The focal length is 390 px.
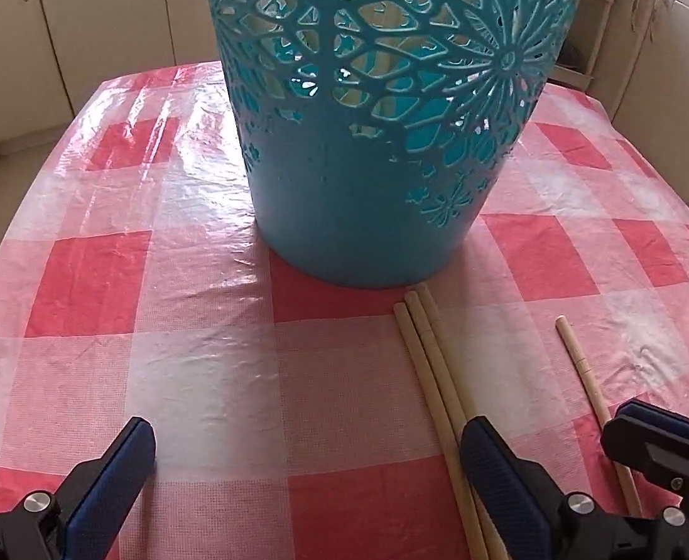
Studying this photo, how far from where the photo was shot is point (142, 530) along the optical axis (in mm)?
87

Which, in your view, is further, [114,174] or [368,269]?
[114,174]

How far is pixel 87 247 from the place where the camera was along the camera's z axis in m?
0.15

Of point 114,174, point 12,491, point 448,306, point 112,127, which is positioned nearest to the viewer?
point 12,491

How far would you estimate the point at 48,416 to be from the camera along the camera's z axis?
10.3 centimetres

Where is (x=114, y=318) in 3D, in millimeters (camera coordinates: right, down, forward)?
(-90, 14, 133)

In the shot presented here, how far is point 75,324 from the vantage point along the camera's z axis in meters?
0.13

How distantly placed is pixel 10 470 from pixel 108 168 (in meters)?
0.17

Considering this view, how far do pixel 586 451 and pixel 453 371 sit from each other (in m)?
0.07

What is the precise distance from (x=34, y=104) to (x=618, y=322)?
4.652ft

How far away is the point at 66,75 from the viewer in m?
0.81

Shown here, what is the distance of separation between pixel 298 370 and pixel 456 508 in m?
0.07

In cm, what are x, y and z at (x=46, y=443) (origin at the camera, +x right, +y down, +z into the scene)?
(-10.4, 5.6, 9.7)

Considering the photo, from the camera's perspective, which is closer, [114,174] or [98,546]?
[98,546]

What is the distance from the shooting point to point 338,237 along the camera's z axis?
0.14 metres

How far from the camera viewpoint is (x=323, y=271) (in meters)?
0.15

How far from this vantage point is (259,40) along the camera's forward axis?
3.34 inches

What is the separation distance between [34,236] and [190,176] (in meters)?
0.09

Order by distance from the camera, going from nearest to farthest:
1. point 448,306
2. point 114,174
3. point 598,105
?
point 448,306 → point 114,174 → point 598,105

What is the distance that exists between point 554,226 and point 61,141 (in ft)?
1.05

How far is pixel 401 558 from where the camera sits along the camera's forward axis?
9.3 cm

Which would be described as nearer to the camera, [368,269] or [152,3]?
[368,269]

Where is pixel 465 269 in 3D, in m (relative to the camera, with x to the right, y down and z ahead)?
(0.055, -0.005, 0.170)
